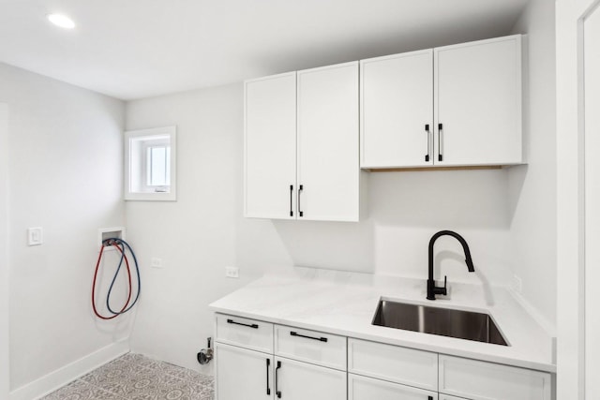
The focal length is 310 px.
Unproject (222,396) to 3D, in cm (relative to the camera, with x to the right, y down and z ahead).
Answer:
(-46, 117, 183)

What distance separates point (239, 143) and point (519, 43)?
1.89 metres

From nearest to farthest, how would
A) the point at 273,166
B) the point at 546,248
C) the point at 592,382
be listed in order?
the point at 592,382 → the point at 546,248 → the point at 273,166

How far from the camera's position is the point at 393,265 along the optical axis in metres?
2.06

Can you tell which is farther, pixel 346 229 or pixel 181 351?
pixel 181 351

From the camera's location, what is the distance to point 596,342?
58 centimetres

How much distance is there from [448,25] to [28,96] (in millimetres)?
2867

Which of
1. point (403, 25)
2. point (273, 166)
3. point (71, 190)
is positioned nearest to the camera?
point (403, 25)

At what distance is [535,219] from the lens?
1420mm

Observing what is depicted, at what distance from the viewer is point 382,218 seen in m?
2.10

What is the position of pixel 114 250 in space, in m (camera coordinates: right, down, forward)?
(-1.75, 0.48, 2.92)

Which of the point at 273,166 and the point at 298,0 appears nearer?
the point at 298,0

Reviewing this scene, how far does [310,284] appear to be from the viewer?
7.29 feet

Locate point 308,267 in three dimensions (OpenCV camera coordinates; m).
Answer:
(0.07, 0.50, 2.29)

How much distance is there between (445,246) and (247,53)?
179 centimetres

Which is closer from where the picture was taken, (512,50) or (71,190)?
(512,50)

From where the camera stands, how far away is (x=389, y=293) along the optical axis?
197 centimetres

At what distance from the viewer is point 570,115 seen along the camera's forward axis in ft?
2.18

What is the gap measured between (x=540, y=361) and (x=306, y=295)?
1191 millimetres

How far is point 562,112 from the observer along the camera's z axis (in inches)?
27.6

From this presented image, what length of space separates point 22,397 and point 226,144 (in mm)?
2356

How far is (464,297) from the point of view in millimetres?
1854

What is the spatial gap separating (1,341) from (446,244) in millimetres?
3054
